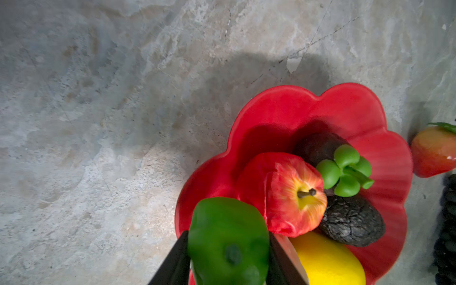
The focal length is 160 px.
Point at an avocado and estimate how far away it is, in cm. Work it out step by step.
Pixel: (352, 224)
Opposite edges: (347, 244), (361, 196)
Span in the image = √((361 − 347)² + (244 − 196)²) = 50 px
True span ≈ 4.8 cm
Distance from the camera = focal length × true span ÷ span in the image = 160 × 4.8 ÷ 50 = 15.4 cm
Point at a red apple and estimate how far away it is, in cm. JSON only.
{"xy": [279, 184], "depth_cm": 11.6}
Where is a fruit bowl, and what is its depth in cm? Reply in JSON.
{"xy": [285, 113], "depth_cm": 14.6}
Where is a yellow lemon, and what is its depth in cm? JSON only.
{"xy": [331, 265], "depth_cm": 14.9}
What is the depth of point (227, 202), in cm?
8.7
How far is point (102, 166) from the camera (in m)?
0.148
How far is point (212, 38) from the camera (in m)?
0.155
